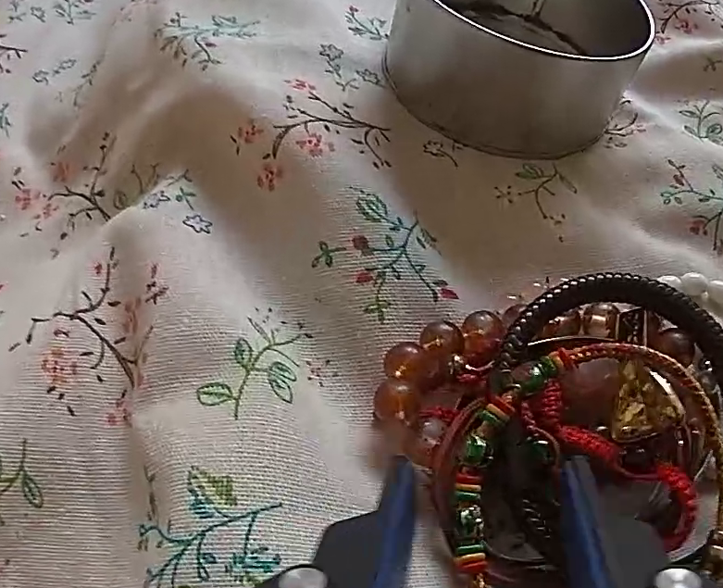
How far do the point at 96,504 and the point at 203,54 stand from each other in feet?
0.509

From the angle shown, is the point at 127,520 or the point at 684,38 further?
the point at 684,38

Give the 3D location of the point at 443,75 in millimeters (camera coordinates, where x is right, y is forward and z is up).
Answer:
(26, 187, 76)

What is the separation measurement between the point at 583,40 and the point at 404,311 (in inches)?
6.36

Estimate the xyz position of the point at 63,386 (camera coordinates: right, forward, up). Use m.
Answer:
(-0.082, 0.139, -0.023)

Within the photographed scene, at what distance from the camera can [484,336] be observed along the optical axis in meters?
0.137

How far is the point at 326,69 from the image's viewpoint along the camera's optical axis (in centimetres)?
20.8

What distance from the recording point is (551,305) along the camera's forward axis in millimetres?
133

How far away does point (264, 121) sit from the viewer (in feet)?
0.579

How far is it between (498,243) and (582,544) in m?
0.108

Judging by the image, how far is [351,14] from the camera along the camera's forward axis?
23.8 centimetres

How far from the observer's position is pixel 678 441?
11.5 cm

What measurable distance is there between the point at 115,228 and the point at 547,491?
0.148 m

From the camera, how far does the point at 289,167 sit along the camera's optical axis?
17.1cm

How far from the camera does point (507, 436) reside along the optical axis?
0.121m

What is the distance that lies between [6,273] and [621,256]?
0.732 feet

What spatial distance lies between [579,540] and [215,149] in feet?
0.527

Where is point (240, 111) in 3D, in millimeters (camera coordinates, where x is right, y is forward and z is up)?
(-42, 180, 60)

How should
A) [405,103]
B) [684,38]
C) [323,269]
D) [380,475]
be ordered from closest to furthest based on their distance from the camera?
[380,475] < [323,269] < [405,103] < [684,38]

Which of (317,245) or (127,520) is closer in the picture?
(127,520)

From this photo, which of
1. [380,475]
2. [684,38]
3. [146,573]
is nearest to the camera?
[146,573]

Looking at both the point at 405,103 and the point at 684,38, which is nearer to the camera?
the point at 405,103

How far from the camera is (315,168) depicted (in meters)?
0.169
